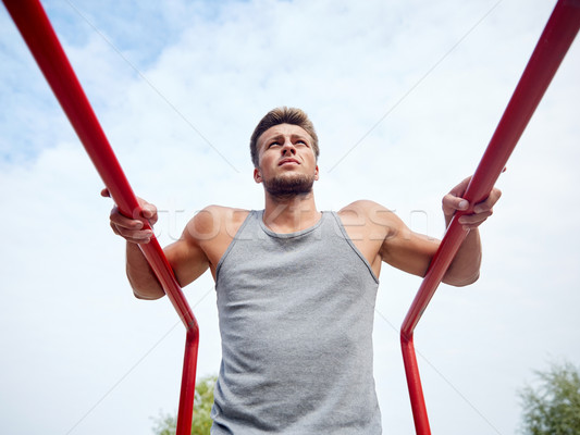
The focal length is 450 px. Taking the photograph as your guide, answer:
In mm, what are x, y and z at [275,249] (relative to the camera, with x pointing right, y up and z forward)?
(-48, -108, 1511)

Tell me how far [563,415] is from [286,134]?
13150 mm

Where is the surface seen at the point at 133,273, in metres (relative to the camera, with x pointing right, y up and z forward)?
(-0.52, -0.19, 1.49)

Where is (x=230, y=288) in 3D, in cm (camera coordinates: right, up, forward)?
(-19, -23, 143)

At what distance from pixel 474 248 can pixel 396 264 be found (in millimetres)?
284

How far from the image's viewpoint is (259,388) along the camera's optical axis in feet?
4.00

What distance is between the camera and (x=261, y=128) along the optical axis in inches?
79.8

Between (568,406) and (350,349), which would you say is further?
(568,406)

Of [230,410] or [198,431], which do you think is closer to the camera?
[230,410]

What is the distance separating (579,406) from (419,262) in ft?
42.9

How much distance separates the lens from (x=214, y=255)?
1550 mm

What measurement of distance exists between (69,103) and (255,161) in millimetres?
1339

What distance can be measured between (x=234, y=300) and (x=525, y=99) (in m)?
0.96

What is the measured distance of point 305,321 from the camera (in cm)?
129

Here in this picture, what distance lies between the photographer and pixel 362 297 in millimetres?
1400

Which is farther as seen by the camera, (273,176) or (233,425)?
(273,176)

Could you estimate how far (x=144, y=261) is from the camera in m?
1.48

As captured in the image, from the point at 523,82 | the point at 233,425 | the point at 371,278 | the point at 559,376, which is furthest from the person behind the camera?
the point at 559,376

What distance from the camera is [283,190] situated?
174cm

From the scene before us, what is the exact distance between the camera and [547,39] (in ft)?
2.24

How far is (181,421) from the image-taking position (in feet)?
4.86

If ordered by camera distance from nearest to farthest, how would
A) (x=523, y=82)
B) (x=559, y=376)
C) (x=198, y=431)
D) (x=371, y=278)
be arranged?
(x=523, y=82), (x=371, y=278), (x=198, y=431), (x=559, y=376)

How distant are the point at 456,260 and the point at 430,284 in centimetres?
20
